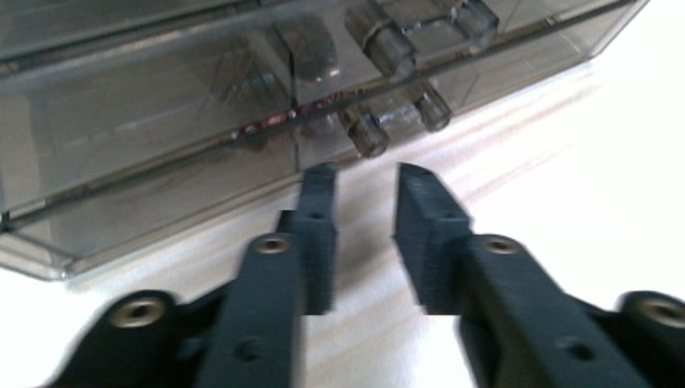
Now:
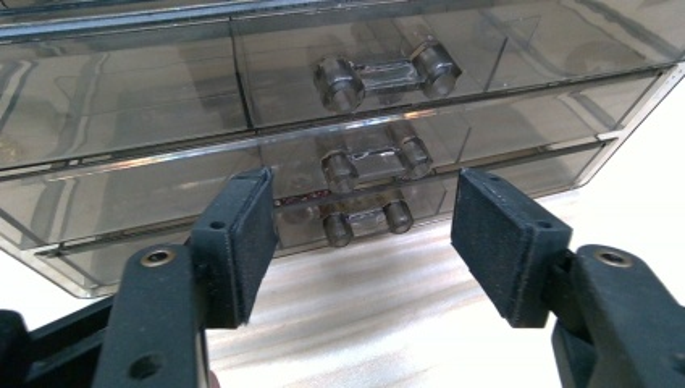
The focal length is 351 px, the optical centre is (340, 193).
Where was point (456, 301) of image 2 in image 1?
[498, 197]
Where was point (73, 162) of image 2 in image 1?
out of view
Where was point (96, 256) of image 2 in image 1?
[57, 223]
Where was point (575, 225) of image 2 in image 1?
[593, 99]
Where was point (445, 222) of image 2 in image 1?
[466, 114]
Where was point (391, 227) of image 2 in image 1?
[428, 124]
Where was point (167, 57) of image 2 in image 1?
out of view
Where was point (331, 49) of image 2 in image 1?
out of view
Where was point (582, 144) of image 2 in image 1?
[619, 0]
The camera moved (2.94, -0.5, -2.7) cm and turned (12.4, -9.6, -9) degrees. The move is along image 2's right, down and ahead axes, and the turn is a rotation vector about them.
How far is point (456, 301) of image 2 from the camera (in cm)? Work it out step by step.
Match in image 1: (498, 197)
Lens distortion: small
Without the rotation = (498, 197) rotated by (-12.4, 9.6, 9) degrees = (573, 312)
Shift in x = 573 − 456 = 117 px
Pixels from centre = 573 − 340 = 233 px
Depth = (focal length × move right − pixels from centre × move ahead) ÷ shift = (351 × 2.94 − 233 × (-2.7)) ÷ 117 = (1031.94 − (-629.1)) ÷ 117 = 1661.04 ÷ 117 = 14.2 cm
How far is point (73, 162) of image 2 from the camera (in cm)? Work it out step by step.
Match in image 1: out of view, so can't triangulate
Estimated depth ≈ 8.9 cm
